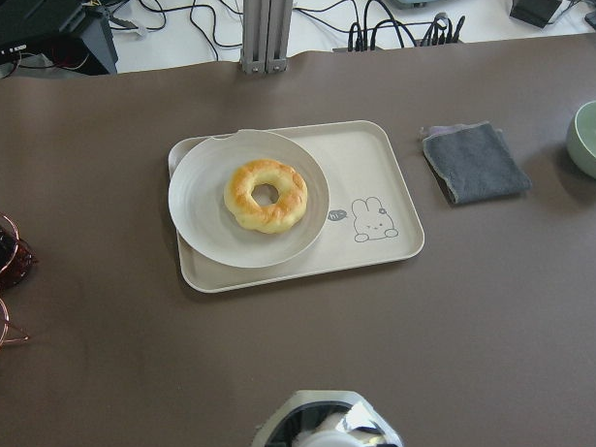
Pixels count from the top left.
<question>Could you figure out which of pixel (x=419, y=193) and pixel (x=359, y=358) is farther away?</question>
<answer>pixel (x=419, y=193)</answer>
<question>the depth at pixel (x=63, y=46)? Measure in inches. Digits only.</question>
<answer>27.7</answer>
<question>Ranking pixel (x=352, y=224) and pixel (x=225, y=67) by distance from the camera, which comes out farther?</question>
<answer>pixel (x=225, y=67)</answer>
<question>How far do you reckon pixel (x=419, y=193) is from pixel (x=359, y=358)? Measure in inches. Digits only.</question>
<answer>9.6</answer>
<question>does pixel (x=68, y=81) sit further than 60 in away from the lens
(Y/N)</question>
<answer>N</answer>
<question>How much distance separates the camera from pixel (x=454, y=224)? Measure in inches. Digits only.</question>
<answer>23.7</answer>
